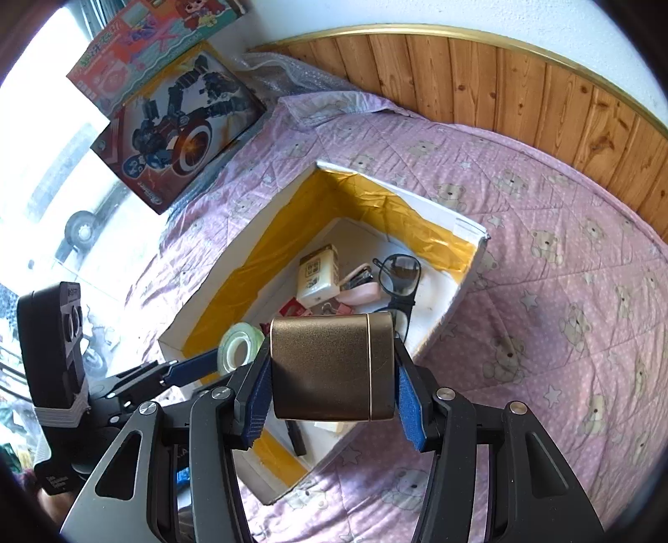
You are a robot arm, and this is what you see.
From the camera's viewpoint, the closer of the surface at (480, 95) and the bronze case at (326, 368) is the bronze case at (326, 368).
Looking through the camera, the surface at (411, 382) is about 8.2cm away.
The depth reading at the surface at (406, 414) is 8.0cm.
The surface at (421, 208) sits 24.2cm from the camera.
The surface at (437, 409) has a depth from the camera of 7.0cm.
